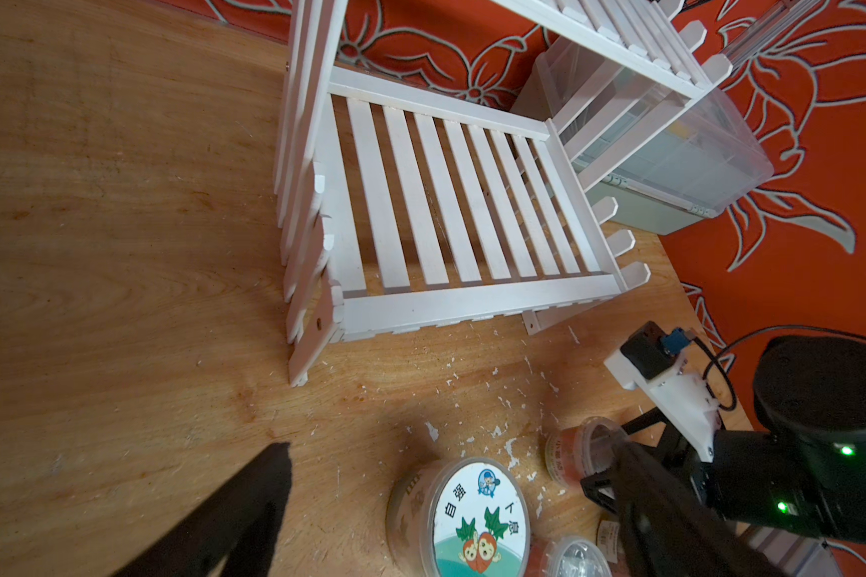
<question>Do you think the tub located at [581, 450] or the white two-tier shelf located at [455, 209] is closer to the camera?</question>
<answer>white two-tier shelf</answer>
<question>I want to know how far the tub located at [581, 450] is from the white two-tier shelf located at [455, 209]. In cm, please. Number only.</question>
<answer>26</answer>
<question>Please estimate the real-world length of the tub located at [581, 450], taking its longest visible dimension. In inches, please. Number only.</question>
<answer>3</answer>
